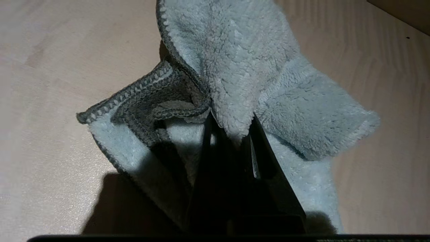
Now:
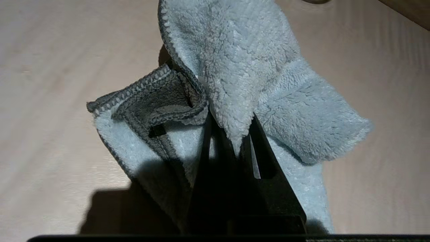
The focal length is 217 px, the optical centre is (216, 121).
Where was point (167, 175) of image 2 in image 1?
moved
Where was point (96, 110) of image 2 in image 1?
moved
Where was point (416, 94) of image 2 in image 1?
[304, 51]
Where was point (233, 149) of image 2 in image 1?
moved
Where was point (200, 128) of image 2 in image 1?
moved
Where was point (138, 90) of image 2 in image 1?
moved
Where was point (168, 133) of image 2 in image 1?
moved
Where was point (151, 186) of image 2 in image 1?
moved
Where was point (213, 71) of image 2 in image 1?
moved
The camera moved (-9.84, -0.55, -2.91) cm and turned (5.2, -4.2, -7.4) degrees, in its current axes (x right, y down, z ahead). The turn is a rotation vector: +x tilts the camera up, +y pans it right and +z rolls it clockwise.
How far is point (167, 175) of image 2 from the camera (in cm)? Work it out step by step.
Same point in image 1: it moved, so can't triangulate
Estimated depth ≈ 11.6 cm
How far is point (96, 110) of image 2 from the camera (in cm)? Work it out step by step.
Same point in image 1: it moved, so can't triangulate
Estimated depth ≈ 11.5 cm
